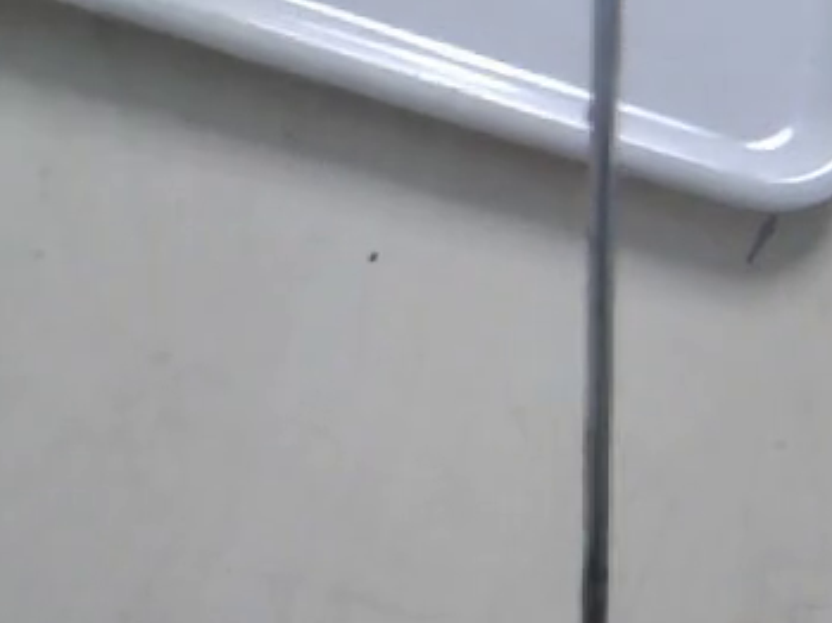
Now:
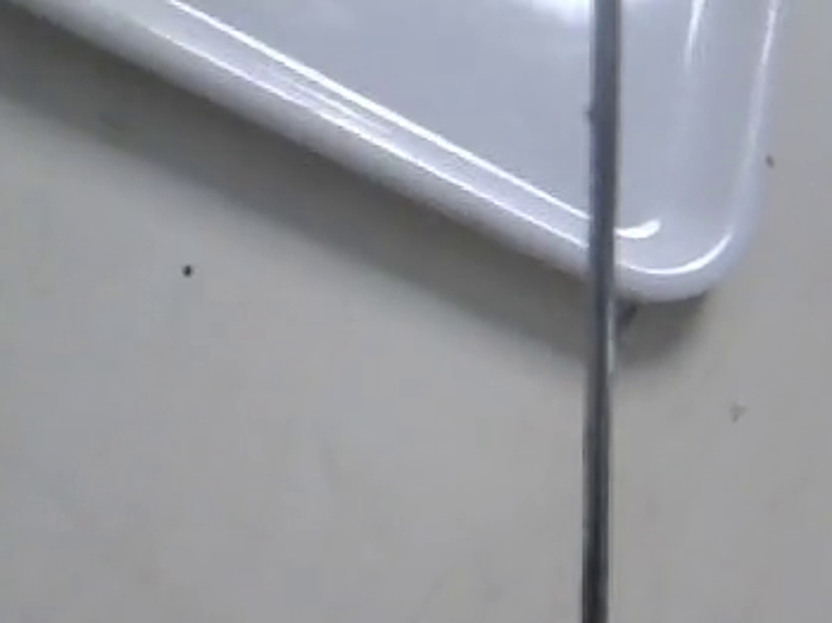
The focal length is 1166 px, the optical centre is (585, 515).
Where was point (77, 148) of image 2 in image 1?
[259, 160]
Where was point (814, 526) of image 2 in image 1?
out of view
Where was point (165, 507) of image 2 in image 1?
[378, 470]
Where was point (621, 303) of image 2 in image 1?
[762, 215]
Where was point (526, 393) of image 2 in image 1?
[680, 319]
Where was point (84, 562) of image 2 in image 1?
[320, 525]
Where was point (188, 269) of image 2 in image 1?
[374, 256]
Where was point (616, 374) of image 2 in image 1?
[763, 285]
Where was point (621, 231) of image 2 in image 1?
[754, 145]
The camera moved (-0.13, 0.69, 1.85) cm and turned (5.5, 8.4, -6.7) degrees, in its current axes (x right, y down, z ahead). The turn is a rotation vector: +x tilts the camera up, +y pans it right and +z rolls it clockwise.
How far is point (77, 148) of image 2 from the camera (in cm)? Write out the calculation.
Match in image 1: (259, 160)
Lens distortion: small
With the camera's turn undone = (259, 160) rotated by (-5.5, -8.4, 6.7) degrees = (117, 218)
Disparity in y = 218 - 148 = 70 px
Pixels from centre = 218 - 515 = -297 px
Depth = (focal length * move down - pixels from centre * move ahead) / disparity = (1166 * 0.69 - (-297) * 1.85) / 70 = (804.54 - (-549.45)) / 70 = 1353.99 / 70 = 19.3 cm
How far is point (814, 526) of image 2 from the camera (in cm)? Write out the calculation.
Match in image 1: out of view, so can't triangulate
Estimated depth ≈ 25.5 cm
